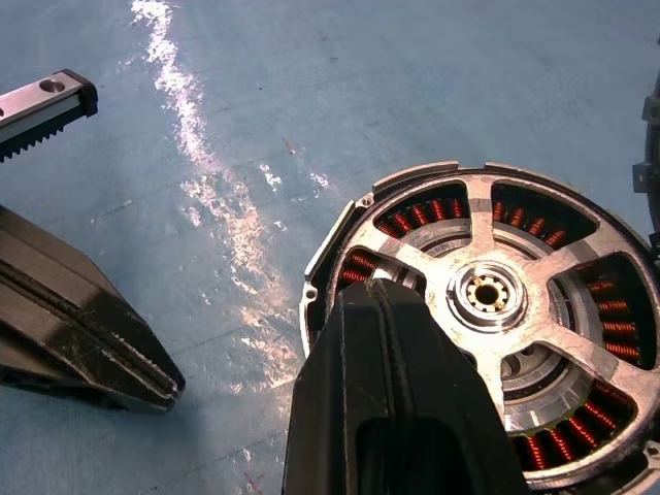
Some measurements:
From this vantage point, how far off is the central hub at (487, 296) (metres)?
0.112 metres.
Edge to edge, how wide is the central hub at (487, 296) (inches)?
0.8 inches.
